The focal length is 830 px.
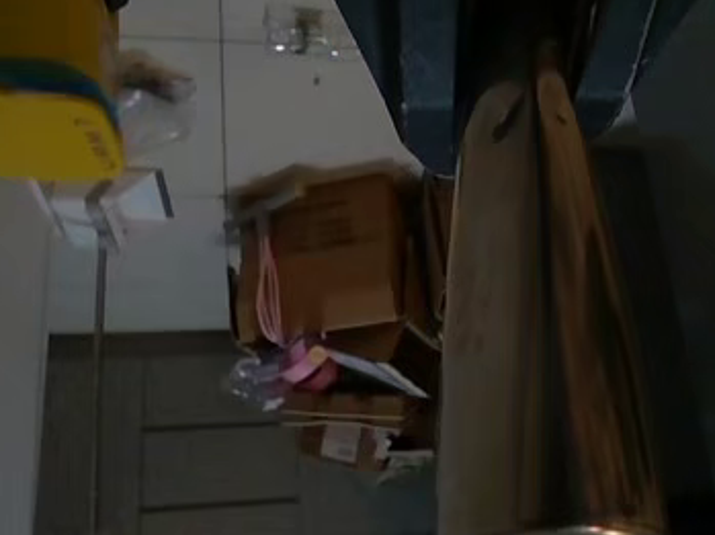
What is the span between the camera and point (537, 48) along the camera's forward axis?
72 millimetres

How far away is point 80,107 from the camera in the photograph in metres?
0.919

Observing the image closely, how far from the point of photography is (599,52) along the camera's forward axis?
76 millimetres

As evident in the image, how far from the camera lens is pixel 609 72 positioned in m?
0.076

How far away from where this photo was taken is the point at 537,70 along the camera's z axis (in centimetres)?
6.9

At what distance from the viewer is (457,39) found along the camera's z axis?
0.077 meters

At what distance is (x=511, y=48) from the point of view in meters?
0.075

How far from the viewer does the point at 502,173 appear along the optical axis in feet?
0.221
